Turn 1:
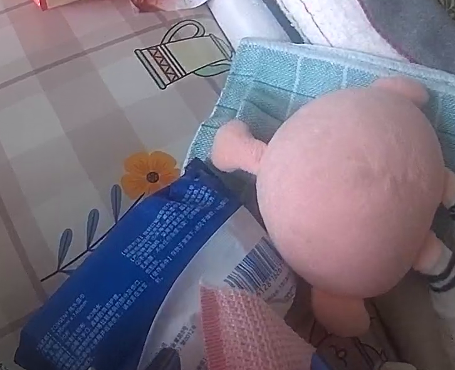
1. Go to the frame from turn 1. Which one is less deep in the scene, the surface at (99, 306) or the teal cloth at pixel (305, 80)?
The surface at (99, 306).
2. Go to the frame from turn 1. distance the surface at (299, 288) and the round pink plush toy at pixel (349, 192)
Around 60 millimeters.
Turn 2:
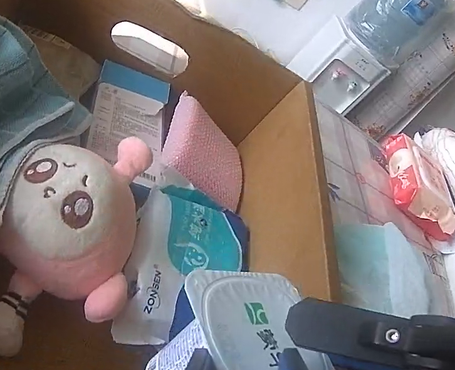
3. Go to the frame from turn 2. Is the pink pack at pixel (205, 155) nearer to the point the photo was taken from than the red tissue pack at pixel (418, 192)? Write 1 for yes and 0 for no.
1
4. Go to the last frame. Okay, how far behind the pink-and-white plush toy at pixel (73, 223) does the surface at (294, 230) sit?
Around 76 millimeters.
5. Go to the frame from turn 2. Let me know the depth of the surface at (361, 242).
Around 364 millimeters.
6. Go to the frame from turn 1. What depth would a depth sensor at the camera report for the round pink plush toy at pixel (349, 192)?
Around 184 millimeters.
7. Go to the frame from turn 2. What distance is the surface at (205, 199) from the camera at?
Around 362 millimeters.
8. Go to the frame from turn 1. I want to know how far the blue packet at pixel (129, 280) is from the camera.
Around 188 millimeters.
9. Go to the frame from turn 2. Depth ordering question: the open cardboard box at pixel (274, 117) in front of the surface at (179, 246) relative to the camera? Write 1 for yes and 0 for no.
0
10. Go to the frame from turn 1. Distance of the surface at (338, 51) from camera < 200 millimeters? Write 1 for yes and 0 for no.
0
